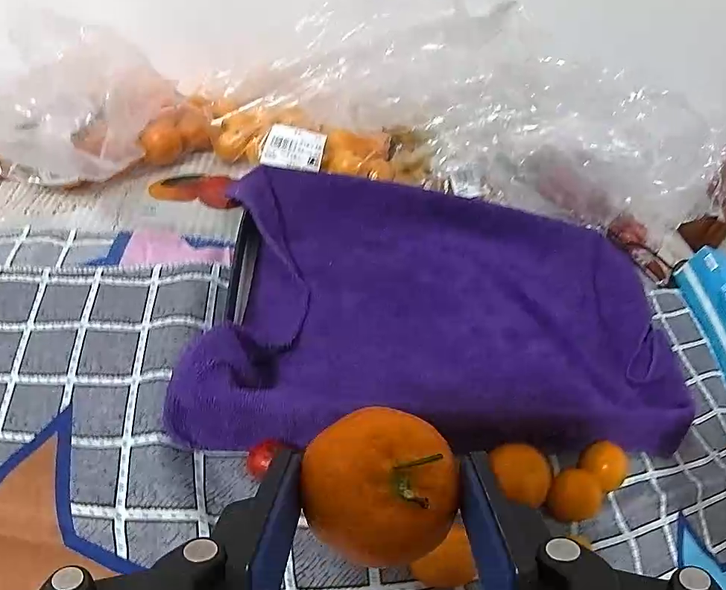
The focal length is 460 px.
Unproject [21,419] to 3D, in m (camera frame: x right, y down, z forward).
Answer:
(-0.188, 0.061, 0.194)

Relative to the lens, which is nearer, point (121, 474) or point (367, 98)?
point (121, 474)

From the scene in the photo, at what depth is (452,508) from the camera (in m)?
0.10

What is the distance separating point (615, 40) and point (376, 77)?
0.30 metres

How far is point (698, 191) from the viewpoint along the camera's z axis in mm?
448

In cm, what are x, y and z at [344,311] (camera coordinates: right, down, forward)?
(-1.2, 1.1, 29.6)

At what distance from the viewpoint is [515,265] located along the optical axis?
376mm

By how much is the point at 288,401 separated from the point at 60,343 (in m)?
0.15

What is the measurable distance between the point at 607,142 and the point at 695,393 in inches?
9.44

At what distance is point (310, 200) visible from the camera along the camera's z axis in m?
0.34

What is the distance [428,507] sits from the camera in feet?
0.30

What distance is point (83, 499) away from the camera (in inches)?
6.85

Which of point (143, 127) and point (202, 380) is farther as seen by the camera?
point (143, 127)

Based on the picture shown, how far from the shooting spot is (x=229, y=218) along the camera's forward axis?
1.125 ft

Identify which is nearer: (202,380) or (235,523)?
(235,523)

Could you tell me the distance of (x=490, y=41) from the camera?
38.4cm

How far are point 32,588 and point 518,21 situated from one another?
58.0 cm
